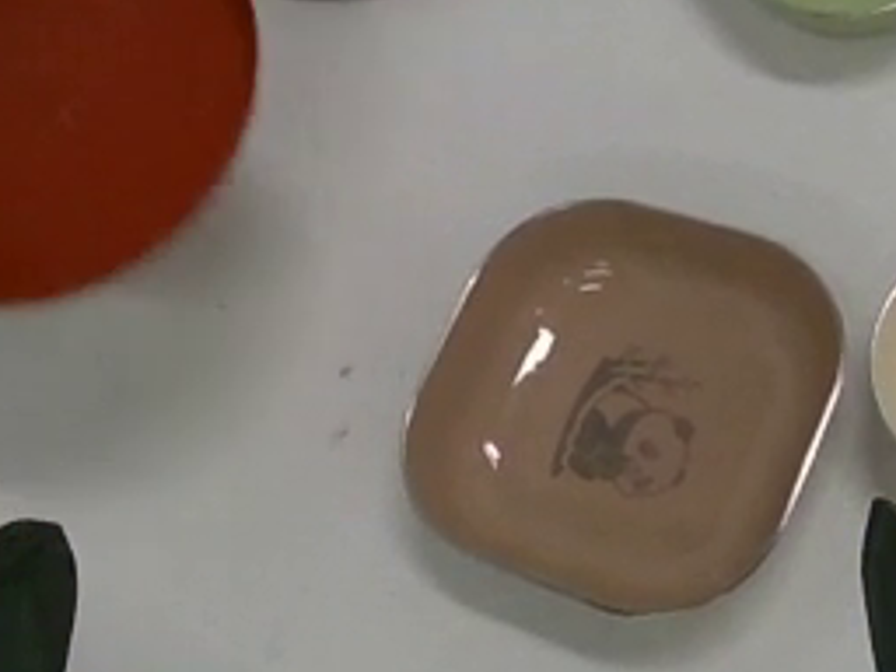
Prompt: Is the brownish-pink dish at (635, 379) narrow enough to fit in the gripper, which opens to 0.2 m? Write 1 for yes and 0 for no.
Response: 1

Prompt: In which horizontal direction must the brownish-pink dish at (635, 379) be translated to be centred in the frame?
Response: left

